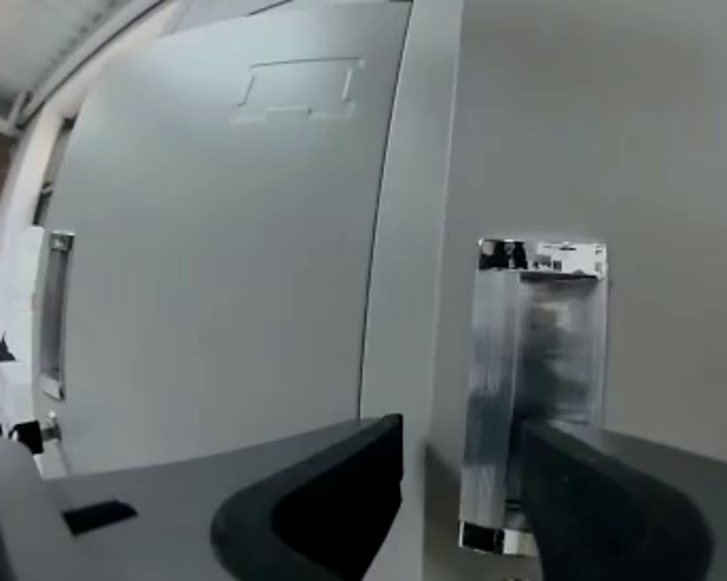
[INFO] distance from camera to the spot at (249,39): 16.9 cm
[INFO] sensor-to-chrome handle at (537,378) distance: 9.2 cm
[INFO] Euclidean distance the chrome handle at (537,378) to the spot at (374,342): 6.2 cm
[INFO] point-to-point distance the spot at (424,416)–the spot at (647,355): 8.3 cm
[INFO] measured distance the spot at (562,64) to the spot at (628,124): 4.1 cm
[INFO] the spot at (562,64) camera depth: 9.9 cm
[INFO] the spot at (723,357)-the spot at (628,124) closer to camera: the spot at (723,357)
